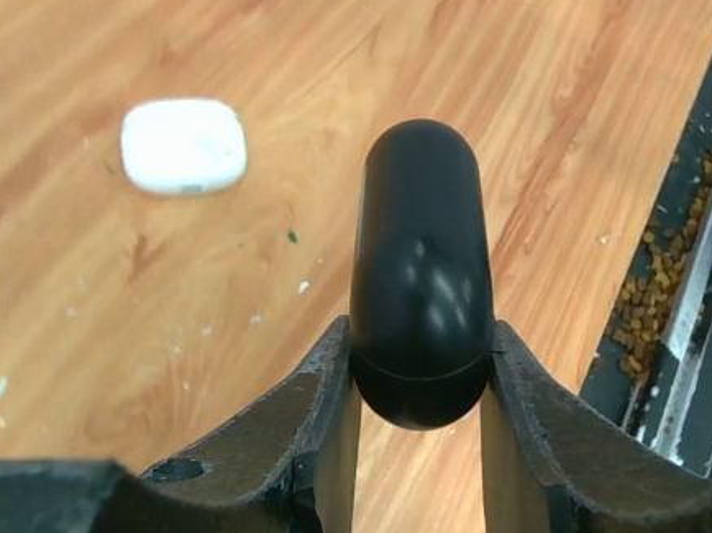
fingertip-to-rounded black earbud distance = 1.3 in
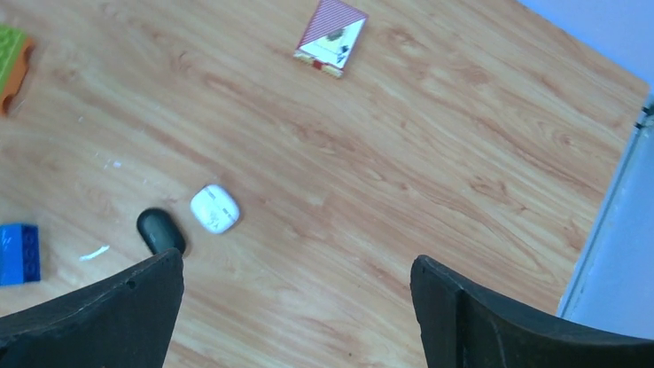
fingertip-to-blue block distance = 15.6 in
